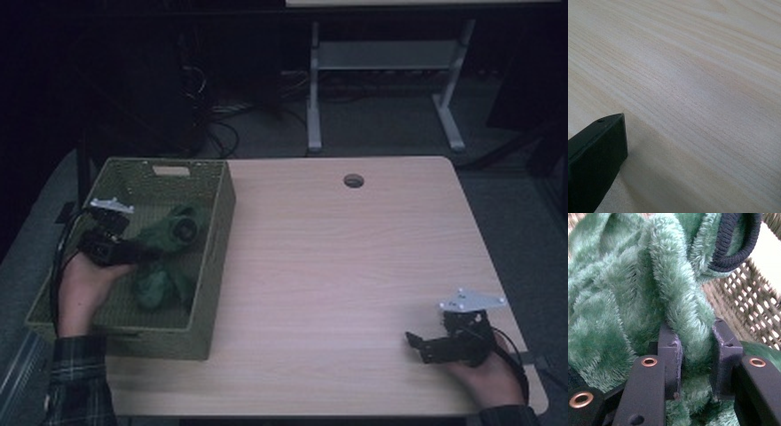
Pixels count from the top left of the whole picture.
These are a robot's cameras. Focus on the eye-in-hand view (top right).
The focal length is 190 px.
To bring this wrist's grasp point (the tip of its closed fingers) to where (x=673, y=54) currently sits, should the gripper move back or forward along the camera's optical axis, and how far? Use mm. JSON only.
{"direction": "forward", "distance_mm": 20}

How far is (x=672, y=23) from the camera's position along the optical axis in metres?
0.144

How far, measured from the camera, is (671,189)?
9.3 centimetres

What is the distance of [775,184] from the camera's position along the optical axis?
0.088 m

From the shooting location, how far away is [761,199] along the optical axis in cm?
8.6

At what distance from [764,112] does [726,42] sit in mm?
57

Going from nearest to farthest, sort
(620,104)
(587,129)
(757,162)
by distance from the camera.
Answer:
(587,129) → (757,162) → (620,104)

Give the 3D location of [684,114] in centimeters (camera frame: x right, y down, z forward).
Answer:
(0.6, 0.5, 11.0)

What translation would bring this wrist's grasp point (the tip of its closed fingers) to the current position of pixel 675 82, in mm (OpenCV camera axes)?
(-22, -21, 10)

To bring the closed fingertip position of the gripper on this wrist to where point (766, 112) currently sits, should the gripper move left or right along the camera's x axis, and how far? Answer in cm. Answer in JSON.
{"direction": "right", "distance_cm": 2.9}

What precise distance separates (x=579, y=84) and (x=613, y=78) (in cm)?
2.1

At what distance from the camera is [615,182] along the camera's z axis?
3.86 inches

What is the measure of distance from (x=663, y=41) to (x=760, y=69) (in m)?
0.069

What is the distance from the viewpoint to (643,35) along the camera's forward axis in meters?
0.141

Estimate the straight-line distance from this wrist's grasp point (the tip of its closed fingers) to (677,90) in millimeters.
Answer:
28

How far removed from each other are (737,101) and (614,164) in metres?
0.072

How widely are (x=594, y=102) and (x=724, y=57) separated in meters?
0.085

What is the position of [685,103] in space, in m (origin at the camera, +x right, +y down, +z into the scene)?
(0.007, -0.002, 0.113)

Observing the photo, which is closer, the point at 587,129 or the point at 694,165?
the point at 587,129

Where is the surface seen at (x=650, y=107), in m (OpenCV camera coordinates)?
(-0.013, 0.001, 0.114)

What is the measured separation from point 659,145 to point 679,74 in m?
0.046

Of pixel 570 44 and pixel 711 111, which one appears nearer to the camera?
pixel 711 111

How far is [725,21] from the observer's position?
0.459ft

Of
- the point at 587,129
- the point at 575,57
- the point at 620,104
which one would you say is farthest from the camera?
the point at 575,57

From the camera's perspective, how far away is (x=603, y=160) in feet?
0.227

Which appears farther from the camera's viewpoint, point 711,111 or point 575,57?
point 575,57

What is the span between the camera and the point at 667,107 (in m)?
0.113
